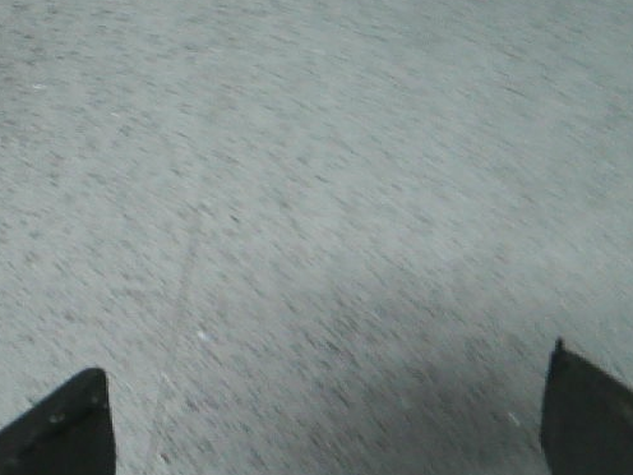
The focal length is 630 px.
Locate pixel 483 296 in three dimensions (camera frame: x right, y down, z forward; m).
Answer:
(0.084, 0.030, 0.317)

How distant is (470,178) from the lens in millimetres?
340

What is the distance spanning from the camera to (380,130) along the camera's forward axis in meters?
0.346

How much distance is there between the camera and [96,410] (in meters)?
0.105

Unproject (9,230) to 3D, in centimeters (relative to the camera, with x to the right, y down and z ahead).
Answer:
(-14.9, -0.3, 30.8)

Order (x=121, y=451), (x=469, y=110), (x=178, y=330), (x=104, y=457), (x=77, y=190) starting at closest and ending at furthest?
(x=104, y=457) → (x=121, y=451) → (x=178, y=330) → (x=77, y=190) → (x=469, y=110)

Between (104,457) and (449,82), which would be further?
(449,82)

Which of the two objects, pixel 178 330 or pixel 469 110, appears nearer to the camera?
pixel 178 330

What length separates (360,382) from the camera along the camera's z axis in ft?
0.973

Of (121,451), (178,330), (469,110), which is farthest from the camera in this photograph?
(469,110)

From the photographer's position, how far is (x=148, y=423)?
282 mm

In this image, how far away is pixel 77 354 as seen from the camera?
290 mm

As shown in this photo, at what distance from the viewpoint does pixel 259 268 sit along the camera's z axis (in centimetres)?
31.2

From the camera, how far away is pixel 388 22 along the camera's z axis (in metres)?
0.373

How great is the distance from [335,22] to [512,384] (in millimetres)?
224

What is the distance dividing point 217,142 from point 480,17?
7.01 inches

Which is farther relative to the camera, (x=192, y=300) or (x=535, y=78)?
(x=535, y=78)

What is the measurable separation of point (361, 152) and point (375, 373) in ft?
0.388

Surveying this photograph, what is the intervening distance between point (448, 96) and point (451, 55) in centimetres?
2.8

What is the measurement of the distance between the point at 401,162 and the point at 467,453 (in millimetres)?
150

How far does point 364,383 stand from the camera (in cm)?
29.6

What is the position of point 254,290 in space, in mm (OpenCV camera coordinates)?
(-30, 26, 308)

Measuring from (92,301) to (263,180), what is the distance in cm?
10.3
